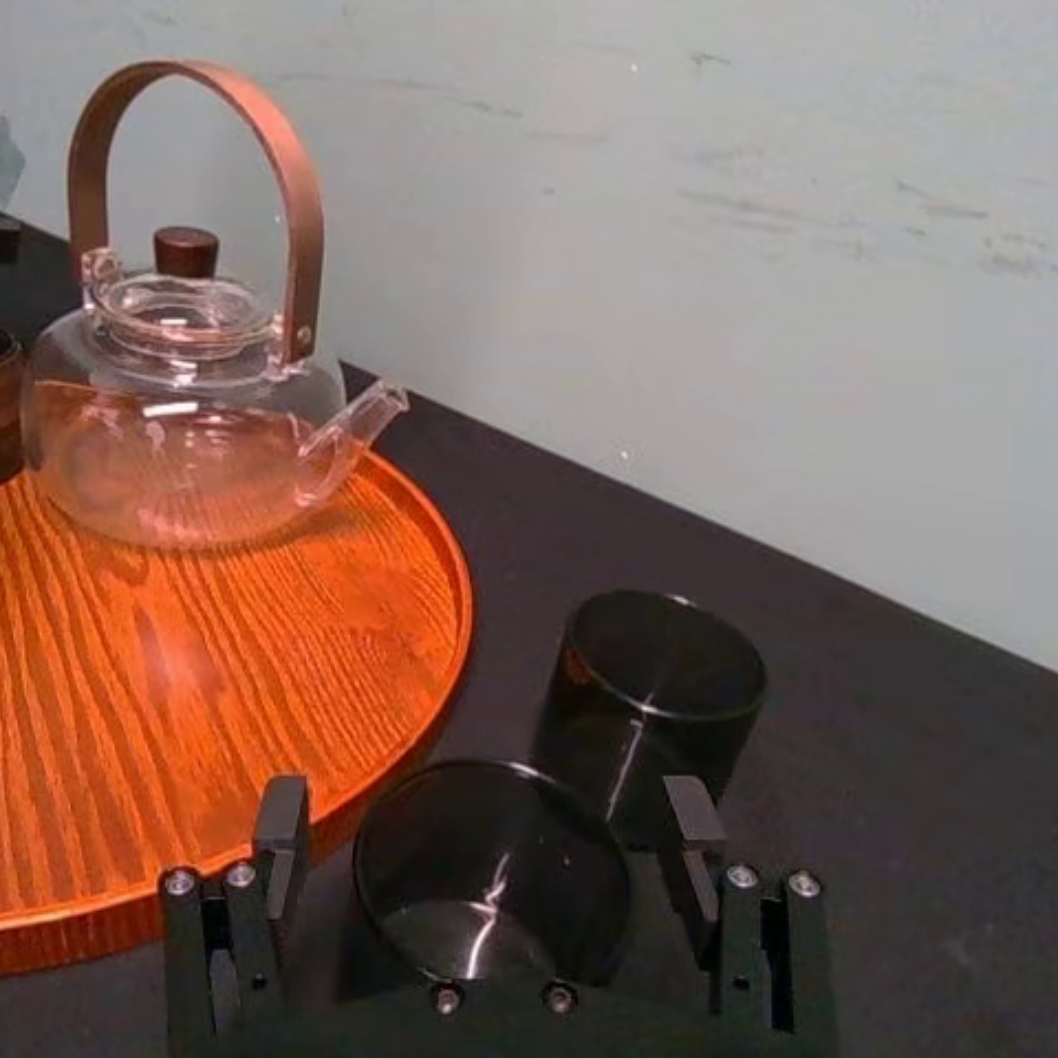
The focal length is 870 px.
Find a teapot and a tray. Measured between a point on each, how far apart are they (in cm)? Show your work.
Teapot: at (188, 417), depth ≈ 34.5 cm
Tray: at (69, 706), depth ≈ 28.7 cm
Offset in the image plane ≈ 10.7 cm
Depth offset = 34.5 - 28.7 = 5.8 cm
Distance = √(offset in the image plane² + depth offset²) = √(10.7² + 5.8²) = 12.2 cm
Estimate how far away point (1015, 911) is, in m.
0.278
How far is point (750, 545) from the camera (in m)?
0.464
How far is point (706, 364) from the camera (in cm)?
46.5
